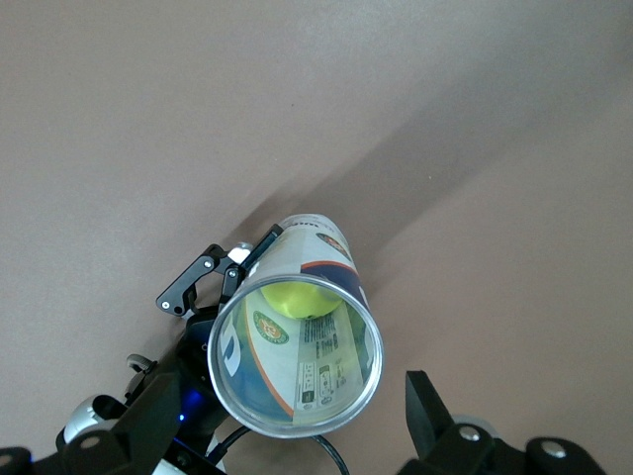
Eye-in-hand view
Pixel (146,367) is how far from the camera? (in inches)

Approx. 12 in.

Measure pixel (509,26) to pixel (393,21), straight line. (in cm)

Approx. 10 cm.

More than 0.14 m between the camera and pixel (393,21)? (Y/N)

Y.

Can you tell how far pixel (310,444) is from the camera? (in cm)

Approx. 43 cm.

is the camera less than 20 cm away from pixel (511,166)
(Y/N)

N.

